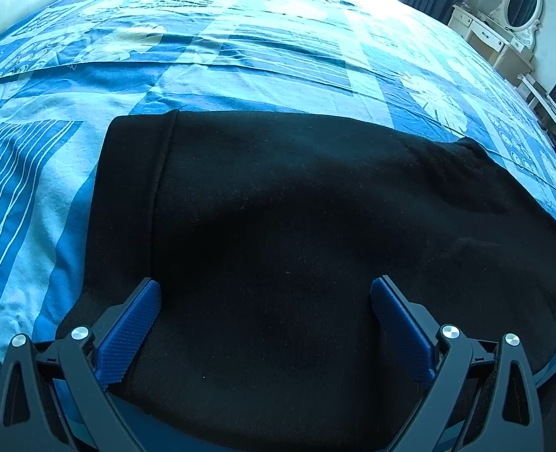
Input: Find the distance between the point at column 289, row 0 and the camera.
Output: 0.388 m from the camera.
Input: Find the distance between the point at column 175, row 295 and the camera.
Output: 0.100 m from the camera.
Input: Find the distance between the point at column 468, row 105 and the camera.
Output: 0.312 m from the camera.
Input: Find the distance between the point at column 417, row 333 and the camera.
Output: 0.070 m from the camera.
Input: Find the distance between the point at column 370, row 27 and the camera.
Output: 0.393 m from the camera.
